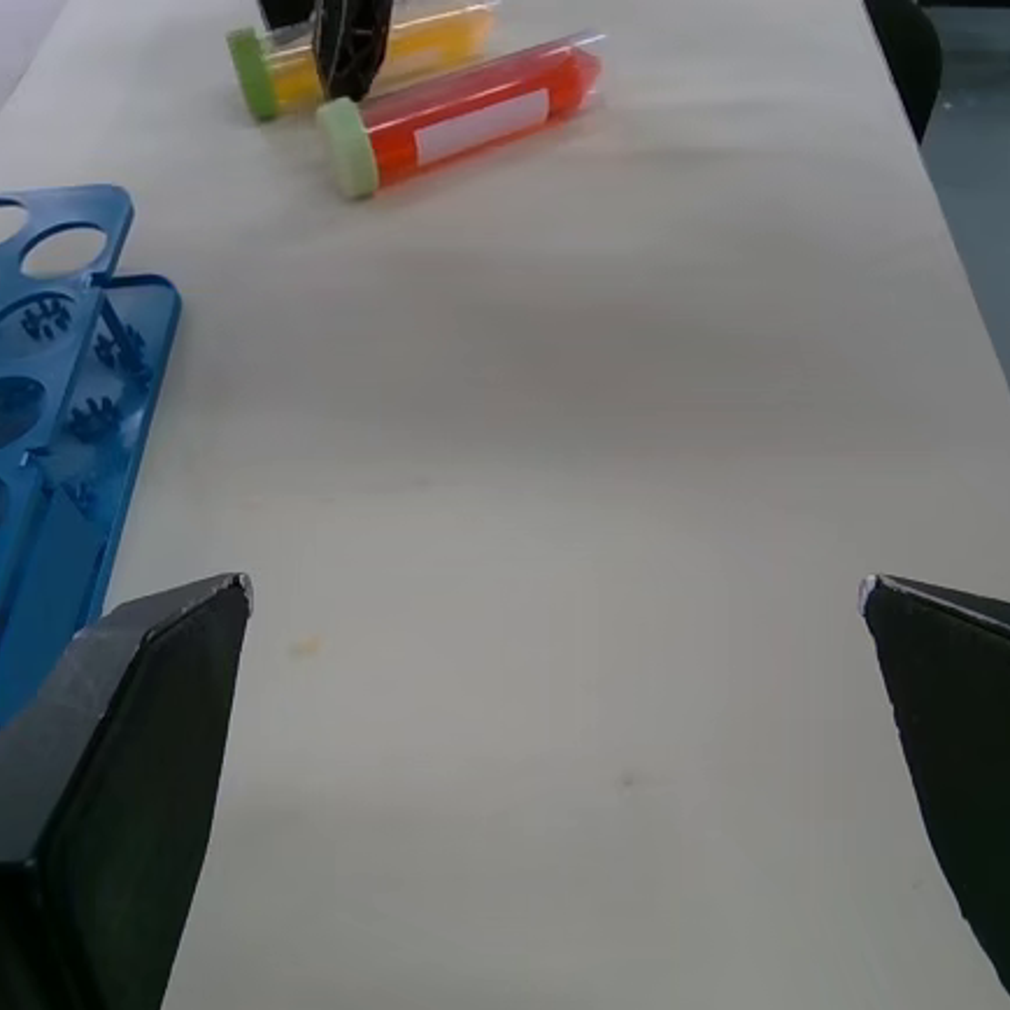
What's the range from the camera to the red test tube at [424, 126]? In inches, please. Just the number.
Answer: 13.2
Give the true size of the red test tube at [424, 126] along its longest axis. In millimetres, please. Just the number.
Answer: 112
